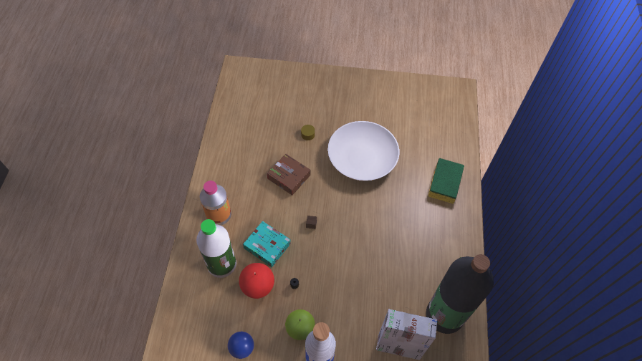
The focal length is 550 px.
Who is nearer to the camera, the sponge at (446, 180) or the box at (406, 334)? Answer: box
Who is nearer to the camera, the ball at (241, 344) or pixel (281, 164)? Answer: ball at (241, 344)
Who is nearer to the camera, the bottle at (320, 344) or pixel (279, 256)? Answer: bottle at (320, 344)
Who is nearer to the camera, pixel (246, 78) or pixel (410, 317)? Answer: pixel (410, 317)
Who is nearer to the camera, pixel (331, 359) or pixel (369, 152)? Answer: pixel (331, 359)
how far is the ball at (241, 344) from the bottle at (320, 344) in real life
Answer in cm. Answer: 21.8
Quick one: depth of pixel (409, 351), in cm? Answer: 116.2
